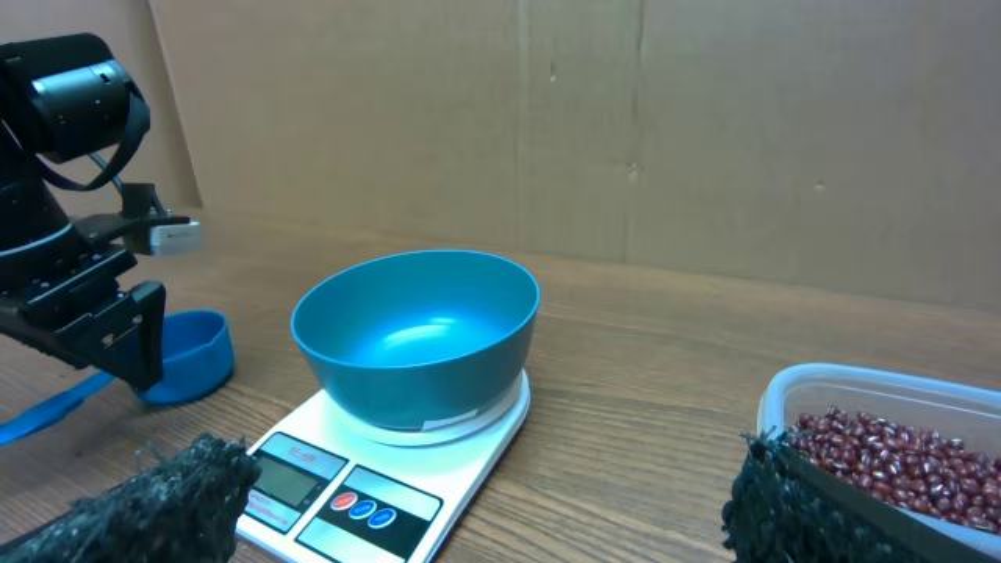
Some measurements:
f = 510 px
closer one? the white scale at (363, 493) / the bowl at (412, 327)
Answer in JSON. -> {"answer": "white scale"}
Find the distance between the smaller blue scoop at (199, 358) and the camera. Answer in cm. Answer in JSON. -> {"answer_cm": 41}
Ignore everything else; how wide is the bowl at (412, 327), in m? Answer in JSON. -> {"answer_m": 0.15}
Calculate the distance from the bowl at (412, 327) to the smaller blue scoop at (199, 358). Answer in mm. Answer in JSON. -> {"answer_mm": 174}
